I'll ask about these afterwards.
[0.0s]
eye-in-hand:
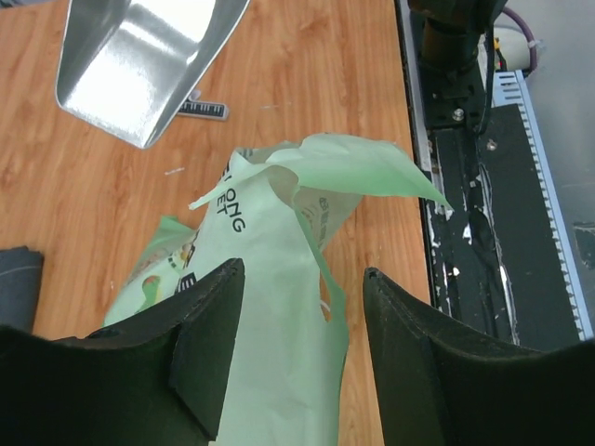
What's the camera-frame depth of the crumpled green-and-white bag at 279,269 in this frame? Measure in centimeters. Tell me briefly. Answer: Somewhere near 19.2 cm.
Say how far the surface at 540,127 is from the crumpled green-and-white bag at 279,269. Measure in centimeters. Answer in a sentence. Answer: I get 37.1 cm.
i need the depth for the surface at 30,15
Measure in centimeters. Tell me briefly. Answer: Close to 63.8 cm.
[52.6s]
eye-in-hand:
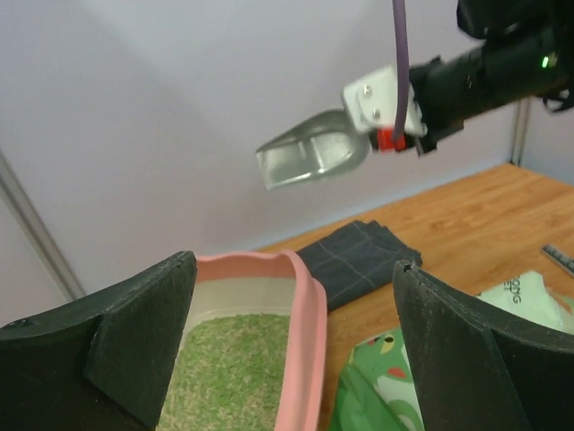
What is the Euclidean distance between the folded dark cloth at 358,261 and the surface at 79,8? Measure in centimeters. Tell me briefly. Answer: roughly 64.6 cm
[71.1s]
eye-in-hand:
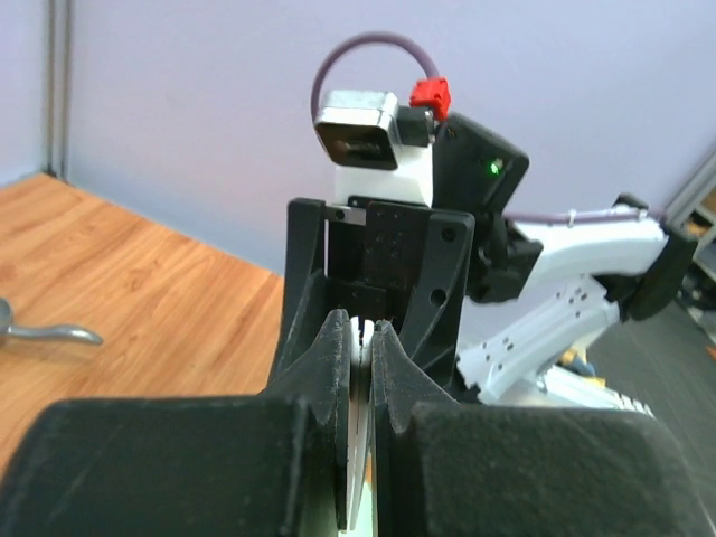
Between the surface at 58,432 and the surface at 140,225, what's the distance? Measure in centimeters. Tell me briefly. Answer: approx 82.6 cm
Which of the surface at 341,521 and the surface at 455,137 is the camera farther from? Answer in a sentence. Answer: The surface at 455,137, it's more distant.
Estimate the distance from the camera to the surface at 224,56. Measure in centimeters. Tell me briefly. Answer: About 68.6 cm from the camera.
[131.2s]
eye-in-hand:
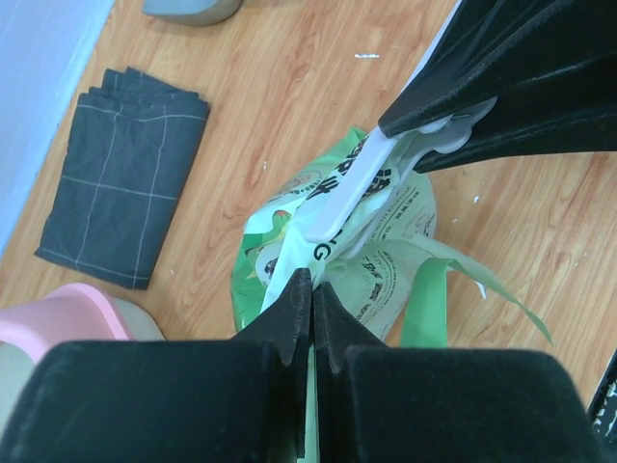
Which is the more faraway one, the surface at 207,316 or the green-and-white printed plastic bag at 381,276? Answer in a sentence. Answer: I'd go with the surface at 207,316.
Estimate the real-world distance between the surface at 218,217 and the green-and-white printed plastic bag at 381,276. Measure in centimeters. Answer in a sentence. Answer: It comes to 27.4 cm.
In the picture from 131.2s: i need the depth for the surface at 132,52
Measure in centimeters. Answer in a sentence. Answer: Its depth is about 51.2 cm.
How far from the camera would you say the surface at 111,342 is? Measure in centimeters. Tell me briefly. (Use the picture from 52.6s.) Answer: Approximately 8.3 cm.
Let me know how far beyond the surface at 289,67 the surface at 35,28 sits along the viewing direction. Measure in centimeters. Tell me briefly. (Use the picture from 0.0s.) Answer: Roughly 13.0 cm.
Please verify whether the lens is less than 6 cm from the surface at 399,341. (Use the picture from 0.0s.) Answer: No.
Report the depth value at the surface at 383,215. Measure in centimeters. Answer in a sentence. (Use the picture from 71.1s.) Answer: Its depth is about 24.5 cm.
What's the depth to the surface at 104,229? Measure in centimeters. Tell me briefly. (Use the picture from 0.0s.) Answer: Maybe 44.8 cm.
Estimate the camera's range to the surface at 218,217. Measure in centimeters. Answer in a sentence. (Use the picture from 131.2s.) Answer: I'd say 42.5 cm.
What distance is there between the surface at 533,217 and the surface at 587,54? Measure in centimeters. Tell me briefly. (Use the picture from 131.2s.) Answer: Somewhere around 25.6 cm.
